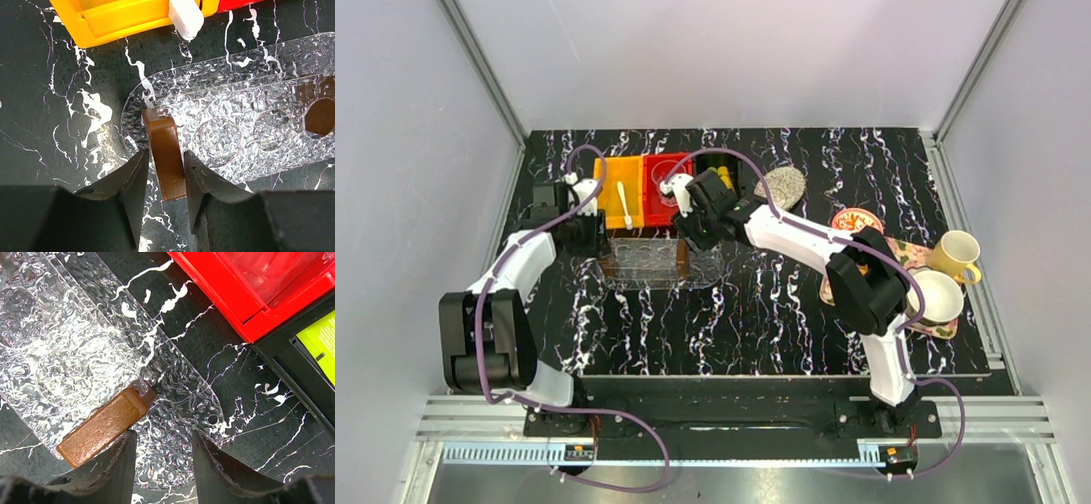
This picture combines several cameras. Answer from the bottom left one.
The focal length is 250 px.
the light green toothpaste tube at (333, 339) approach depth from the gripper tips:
6 centimeters.
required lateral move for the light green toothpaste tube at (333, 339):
Right.
